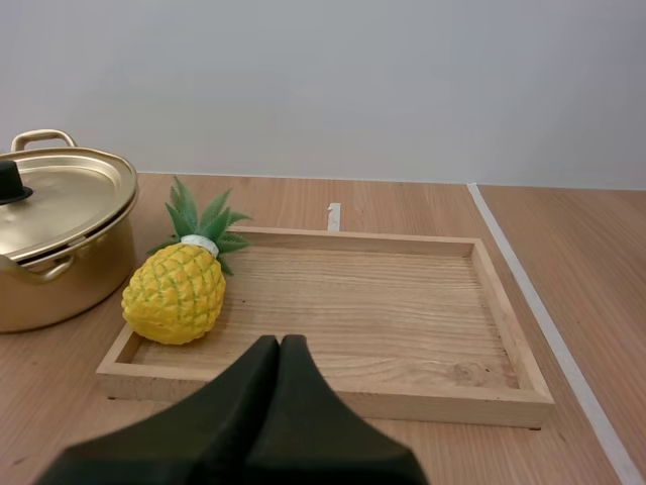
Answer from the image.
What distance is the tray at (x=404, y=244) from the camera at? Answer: 34 cm
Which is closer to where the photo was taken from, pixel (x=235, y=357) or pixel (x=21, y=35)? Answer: Pixel (x=235, y=357)
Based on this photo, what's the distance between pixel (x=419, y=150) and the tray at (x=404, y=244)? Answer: 16 cm
